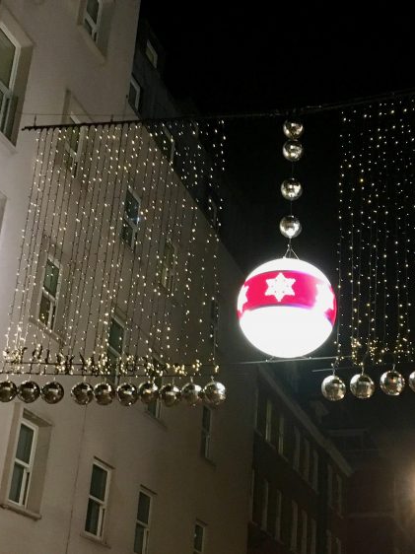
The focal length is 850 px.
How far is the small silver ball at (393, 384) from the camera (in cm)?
969.5
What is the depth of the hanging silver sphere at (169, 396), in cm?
1139.8
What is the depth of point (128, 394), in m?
11.23
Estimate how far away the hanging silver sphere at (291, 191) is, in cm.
960.2
